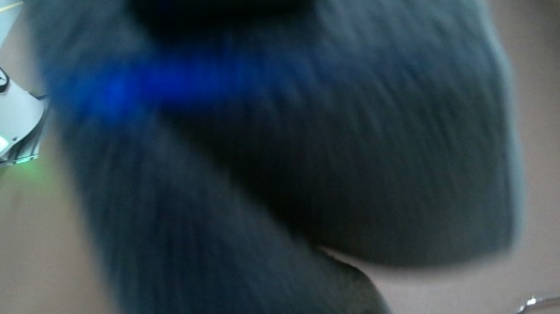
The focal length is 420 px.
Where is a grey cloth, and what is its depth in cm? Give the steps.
Position in the image: (369, 144)
Opposite edges: (89, 215), (510, 98)
Size in the image = sqrt((510 - 89)**2 + (215 - 98)**2) = 437 px
Real size ~ 11.7 cm
Depth = focal length * real size / size in the image = 420 * 11.7 / 437 = 11.2 cm
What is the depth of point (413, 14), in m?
0.10
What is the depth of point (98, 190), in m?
0.11
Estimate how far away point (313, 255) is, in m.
0.13
